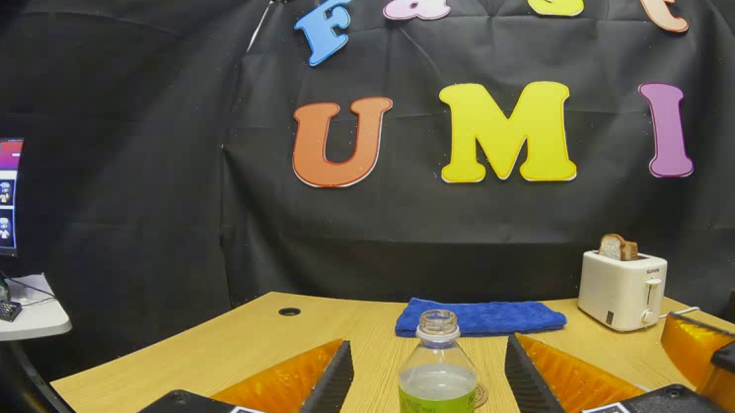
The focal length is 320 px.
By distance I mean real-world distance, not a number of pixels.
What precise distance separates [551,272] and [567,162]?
0.998 ft

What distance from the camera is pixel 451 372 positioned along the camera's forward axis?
0.560 feet

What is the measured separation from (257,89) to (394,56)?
1.540 ft

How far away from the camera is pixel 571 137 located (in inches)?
24.50

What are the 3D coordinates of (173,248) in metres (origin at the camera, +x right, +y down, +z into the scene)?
(-0.562, 0.128, 0.769)

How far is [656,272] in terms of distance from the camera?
36.3 centimetres

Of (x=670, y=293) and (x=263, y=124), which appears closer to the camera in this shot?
(x=670, y=293)

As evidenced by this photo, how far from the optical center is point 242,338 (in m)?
0.498

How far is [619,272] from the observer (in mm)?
412

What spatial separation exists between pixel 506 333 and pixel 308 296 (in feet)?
1.795

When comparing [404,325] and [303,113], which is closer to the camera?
[404,325]

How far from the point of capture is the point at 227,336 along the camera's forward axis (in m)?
0.500

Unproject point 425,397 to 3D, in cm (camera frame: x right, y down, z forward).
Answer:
(3.1, 14.1, 16.7)

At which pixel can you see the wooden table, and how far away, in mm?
(220, 350), 440 mm

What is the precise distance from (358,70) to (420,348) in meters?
0.876

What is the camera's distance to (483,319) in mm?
525

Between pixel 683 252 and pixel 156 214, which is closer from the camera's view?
pixel 683 252

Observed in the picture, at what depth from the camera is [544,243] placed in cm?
62.8
